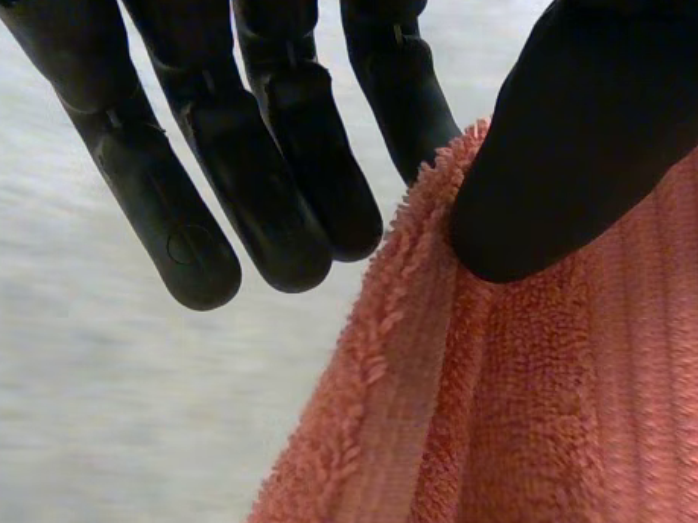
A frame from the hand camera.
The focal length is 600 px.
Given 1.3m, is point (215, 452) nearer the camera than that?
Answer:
yes
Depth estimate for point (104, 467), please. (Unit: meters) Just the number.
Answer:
0.566
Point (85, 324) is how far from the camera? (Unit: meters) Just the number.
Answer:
0.614
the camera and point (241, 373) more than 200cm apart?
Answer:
no
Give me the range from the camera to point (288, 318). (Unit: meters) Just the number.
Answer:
0.769
